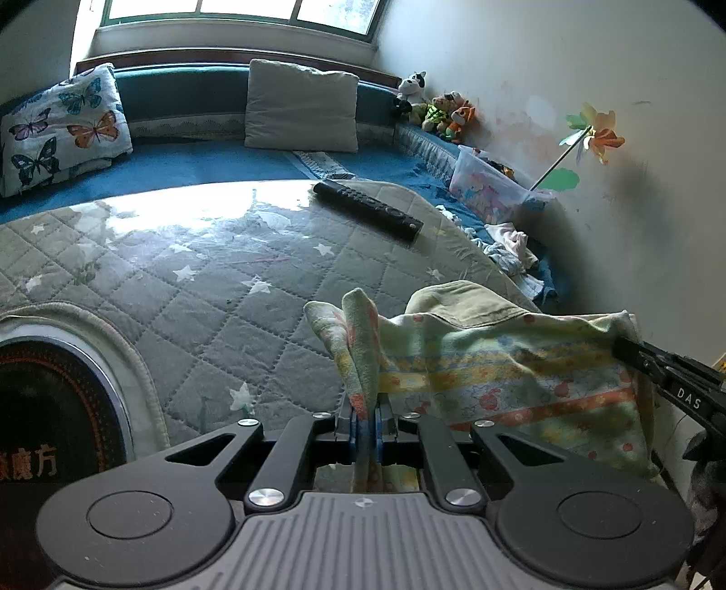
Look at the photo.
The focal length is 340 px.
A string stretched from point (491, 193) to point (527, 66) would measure 0.80 m.
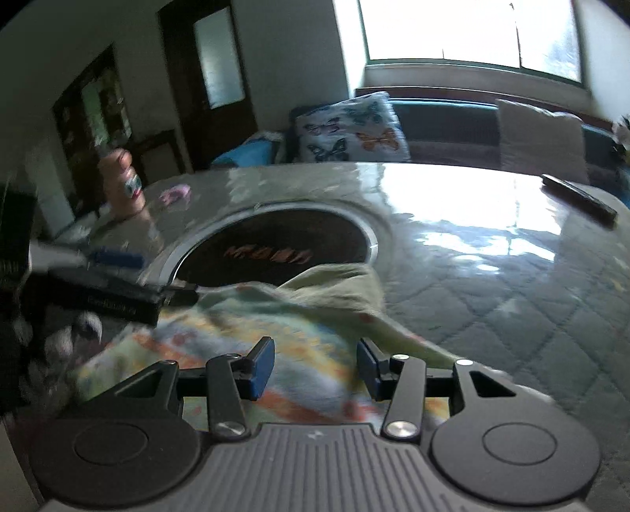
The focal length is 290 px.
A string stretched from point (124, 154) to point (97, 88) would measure 3.78 m.
